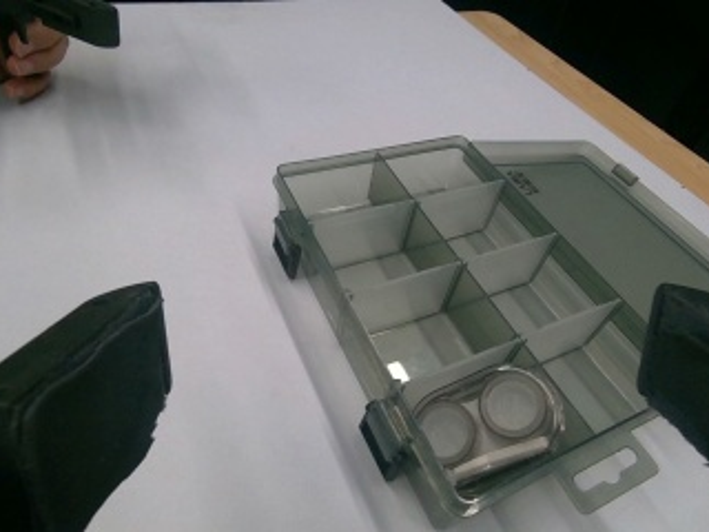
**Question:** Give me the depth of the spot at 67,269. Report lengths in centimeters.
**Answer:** 25.8

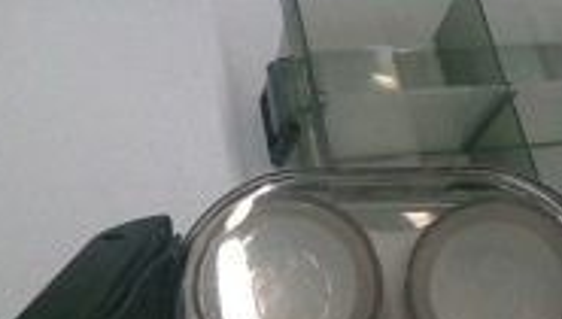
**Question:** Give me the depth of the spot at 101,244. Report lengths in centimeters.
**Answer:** 8.8

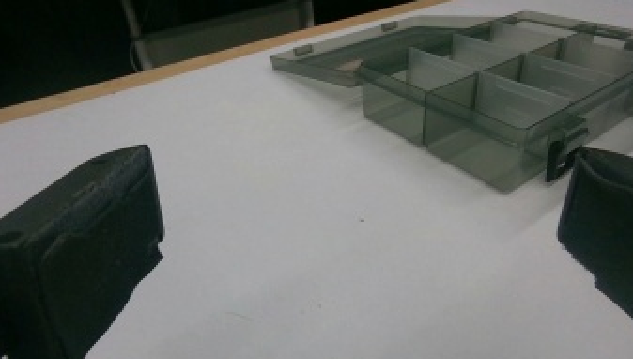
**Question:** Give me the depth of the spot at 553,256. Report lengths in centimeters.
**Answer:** 18.3

